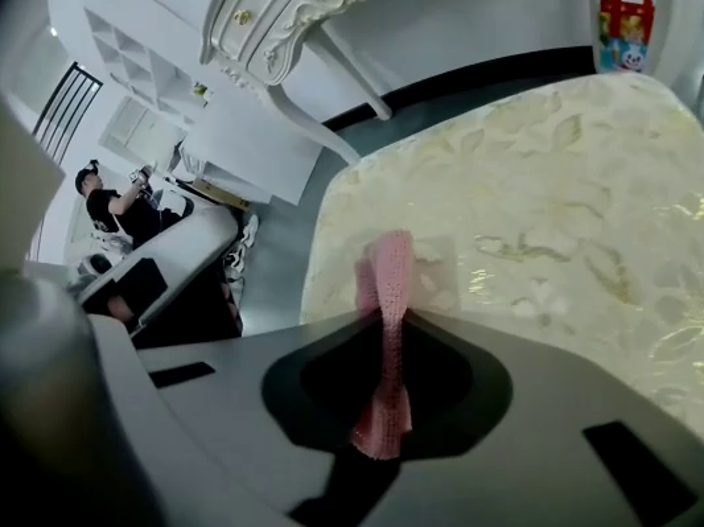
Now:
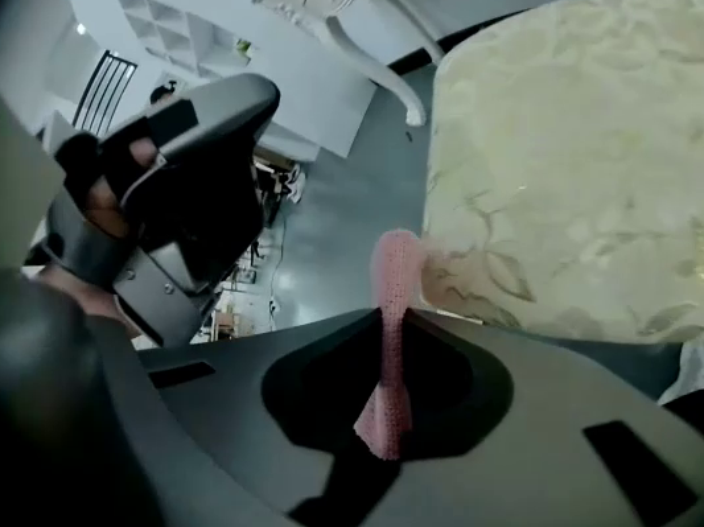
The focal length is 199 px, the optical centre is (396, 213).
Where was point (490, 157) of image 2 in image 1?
[325, 313]
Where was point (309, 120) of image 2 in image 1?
[261, 169]
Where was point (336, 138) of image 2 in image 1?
[286, 186]
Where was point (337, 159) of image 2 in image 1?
[289, 205]
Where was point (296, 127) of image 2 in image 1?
[248, 176]
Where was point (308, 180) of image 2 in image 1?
[261, 224]
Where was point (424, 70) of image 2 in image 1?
[369, 124]
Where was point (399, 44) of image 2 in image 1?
[344, 98]
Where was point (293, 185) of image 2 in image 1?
[247, 229]
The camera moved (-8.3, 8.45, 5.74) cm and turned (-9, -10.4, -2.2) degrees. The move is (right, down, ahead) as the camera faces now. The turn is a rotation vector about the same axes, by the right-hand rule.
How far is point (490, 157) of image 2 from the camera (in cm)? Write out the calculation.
In image 1: (325, 313)
Lens distortion: too large to triangulate
Estimated depth ≈ 10.3 cm
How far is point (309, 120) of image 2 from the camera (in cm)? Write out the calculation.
In image 1: (261, 169)
Lens distortion: too large to triangulate
Estimated depth ≈ 102.6 cm
